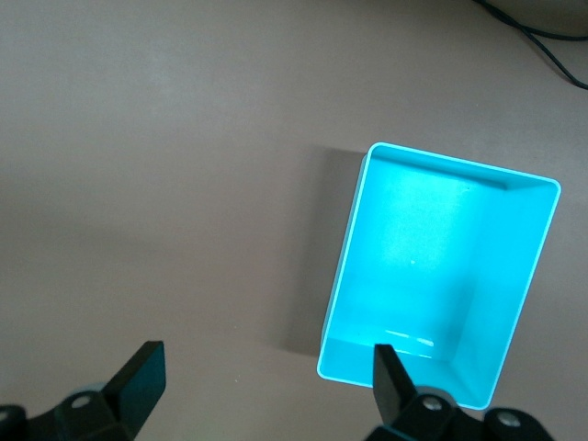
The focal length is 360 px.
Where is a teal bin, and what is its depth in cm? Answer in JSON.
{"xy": [441, 266], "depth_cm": 55.2}
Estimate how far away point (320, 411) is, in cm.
60.1
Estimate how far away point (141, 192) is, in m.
0.55
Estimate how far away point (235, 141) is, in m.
0.54
